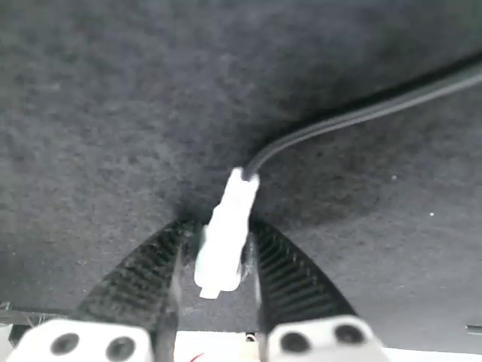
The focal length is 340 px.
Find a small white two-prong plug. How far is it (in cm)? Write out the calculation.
Location: (224, 237)
Edge pixels: (203, 229), (246, 237)
Apparent size = √((246 − 203)² + (237 − 229)²) = 44 px
Actual size ≈ 1.6 cm
Distance = focal length × actual size ÷ apparent size = 340 × 1.6 ÷ 44 = 12.4 cm
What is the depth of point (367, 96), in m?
0.078
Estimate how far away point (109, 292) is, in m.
0.089
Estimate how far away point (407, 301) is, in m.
0.197
